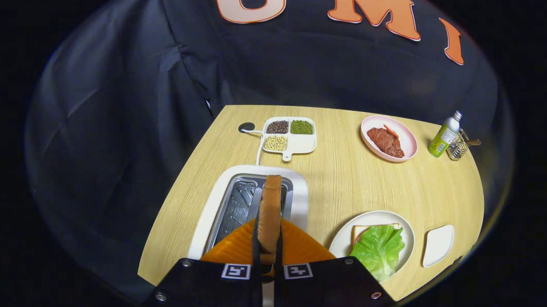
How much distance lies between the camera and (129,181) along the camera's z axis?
1.881ft

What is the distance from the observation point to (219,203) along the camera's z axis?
19.1cm

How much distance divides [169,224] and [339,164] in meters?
0.47

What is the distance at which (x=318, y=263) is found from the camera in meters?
0.07

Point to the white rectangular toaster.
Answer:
(248, 196)

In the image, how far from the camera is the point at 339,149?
1.481 ft

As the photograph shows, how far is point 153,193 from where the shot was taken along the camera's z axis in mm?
718

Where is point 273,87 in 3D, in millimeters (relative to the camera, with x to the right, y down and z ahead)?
(1, -343, 712)

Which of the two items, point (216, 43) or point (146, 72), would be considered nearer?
point (146, 72)

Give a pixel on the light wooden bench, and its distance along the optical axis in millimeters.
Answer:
(361,181), 370 millimeters

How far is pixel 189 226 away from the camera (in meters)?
0.32

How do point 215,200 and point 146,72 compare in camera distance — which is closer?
point 215,200

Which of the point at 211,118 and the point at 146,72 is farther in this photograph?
the point at 211,118

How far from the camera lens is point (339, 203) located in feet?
1.10

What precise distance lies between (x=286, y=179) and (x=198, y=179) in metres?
0.30

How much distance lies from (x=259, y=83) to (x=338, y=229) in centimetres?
71.6

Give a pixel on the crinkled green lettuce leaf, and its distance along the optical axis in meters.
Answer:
[378, 250], 0.224 meters

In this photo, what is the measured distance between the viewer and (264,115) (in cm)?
59.0

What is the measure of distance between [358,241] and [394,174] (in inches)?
9.26

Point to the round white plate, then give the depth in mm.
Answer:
[346, 237], 270 mm

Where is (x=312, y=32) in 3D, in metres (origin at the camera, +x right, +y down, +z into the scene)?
(0.147, -0.502, 0.442)
